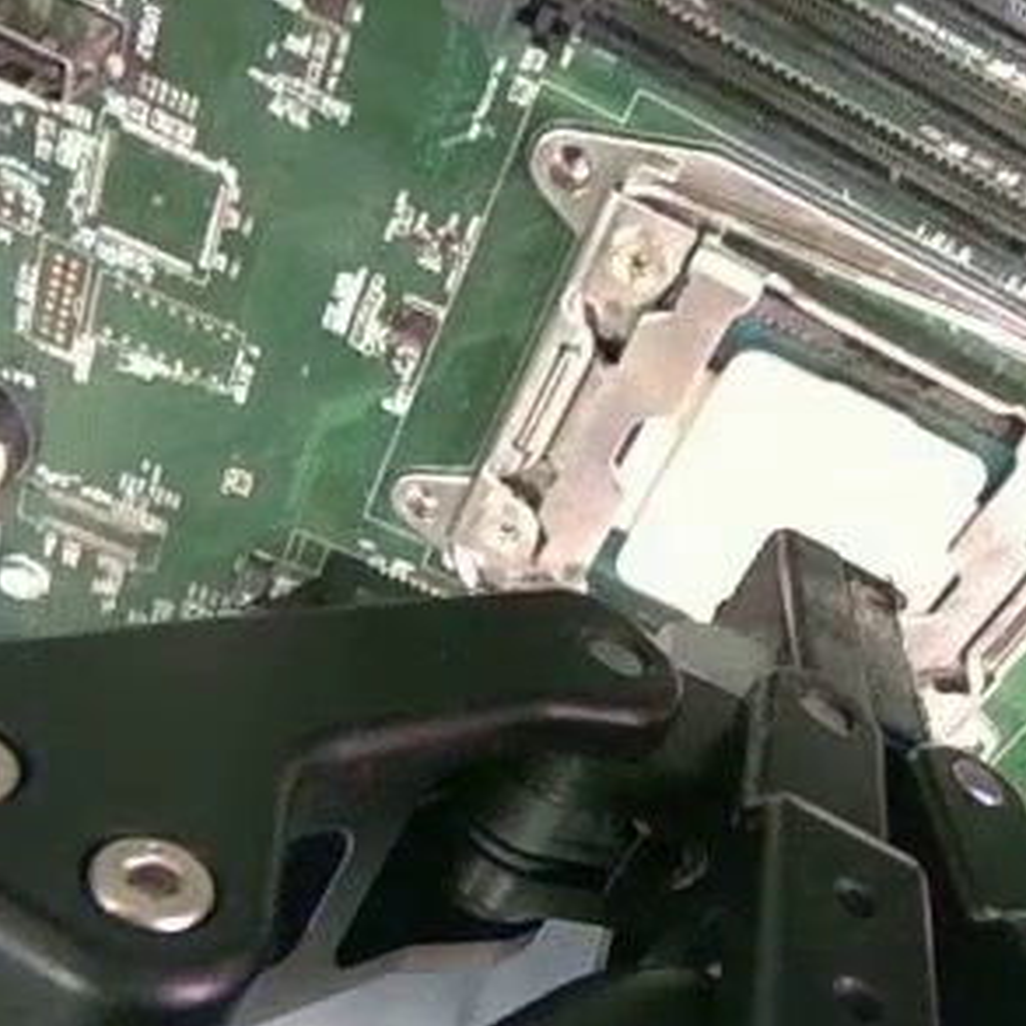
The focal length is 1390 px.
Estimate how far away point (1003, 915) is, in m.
0.104
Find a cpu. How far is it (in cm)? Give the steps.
Location: (789, 460)
Edges: (671, 453), (940, 581)
Span in the image = √((940 − 671)² + (581 − 453)²) = 298 px
Real span ≈ 4.3 cm
Depth = focal length × real span ÷ span in the image = 1390 × 4.3 ÷ 298 = 20.1 cm
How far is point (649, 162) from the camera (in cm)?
16.9
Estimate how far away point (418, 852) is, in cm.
10.7
